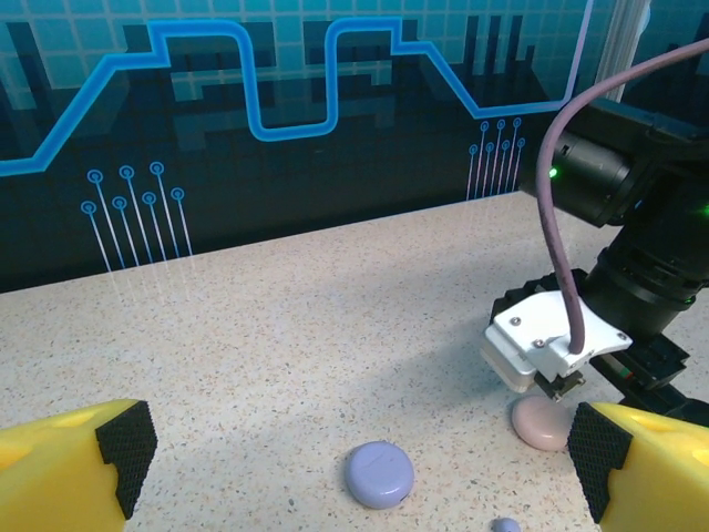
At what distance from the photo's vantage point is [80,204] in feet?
1.81

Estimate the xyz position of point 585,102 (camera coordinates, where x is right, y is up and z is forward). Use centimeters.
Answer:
(13.4, 9.4, 24.7)

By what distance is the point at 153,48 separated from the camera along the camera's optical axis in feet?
1.67

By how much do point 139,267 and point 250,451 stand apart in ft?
1.17

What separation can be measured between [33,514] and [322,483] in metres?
0.29

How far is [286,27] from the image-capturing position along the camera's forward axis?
55.8 cm

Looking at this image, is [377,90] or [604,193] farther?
[377,90]

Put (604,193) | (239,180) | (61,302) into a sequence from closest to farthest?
(604,193), (61,302), (239,180)

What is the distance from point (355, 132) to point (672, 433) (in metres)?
0.64

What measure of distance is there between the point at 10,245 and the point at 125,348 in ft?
0.80

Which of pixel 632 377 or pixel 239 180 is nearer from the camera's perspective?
pixel 632 377

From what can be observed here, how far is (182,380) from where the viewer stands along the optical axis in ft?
1.35

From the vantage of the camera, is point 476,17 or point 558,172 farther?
point 476,17

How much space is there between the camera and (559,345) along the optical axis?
25.1 cm

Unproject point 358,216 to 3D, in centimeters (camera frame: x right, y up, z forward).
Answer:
(0.7, 8.3, 74.1)

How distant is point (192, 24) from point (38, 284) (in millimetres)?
397

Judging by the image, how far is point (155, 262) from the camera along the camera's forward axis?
0.63 meters

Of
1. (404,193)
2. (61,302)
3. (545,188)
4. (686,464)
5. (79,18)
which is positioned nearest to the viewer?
(686,464)

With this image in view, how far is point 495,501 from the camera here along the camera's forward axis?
0.31 metres

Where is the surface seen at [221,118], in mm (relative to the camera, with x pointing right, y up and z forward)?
(-179, 197, 576)

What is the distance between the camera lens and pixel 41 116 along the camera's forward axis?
1.622 ft

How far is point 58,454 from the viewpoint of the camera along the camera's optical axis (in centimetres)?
6.7

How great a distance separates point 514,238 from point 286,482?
19.37 inches
